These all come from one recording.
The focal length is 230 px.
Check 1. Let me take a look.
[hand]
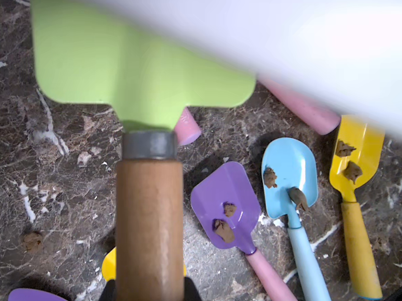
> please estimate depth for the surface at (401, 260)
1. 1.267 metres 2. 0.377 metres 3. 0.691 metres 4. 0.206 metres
2.
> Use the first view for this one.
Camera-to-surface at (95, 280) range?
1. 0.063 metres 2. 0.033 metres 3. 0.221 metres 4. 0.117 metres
3.
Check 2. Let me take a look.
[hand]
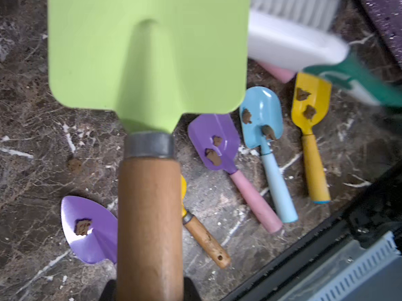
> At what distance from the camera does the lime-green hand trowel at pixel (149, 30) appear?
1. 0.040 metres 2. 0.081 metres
2.
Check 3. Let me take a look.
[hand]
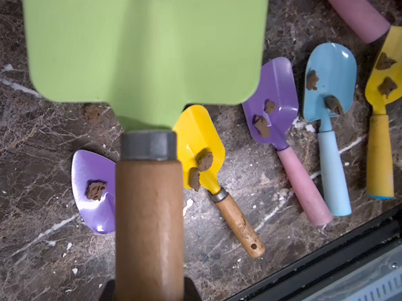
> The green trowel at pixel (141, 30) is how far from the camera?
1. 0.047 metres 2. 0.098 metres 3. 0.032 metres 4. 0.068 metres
4.
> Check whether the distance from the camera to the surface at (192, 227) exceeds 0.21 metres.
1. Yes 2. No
1.
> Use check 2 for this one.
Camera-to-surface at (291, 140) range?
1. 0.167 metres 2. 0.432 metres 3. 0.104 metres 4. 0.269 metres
2.
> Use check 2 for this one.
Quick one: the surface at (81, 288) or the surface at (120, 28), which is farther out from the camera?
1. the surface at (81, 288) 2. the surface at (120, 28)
1.
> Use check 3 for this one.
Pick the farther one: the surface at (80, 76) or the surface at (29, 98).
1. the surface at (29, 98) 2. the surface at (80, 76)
1.
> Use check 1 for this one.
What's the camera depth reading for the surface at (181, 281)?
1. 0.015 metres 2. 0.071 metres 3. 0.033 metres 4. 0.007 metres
2.
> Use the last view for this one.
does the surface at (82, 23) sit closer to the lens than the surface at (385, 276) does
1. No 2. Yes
2.
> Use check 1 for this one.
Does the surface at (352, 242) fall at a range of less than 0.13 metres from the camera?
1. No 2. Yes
1.
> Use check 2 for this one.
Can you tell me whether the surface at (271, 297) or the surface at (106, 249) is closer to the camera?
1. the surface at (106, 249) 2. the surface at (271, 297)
1.
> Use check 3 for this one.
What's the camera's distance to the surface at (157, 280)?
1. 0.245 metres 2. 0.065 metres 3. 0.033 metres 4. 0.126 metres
2.
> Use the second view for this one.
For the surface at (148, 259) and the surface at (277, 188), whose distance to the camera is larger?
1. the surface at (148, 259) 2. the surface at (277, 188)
2.
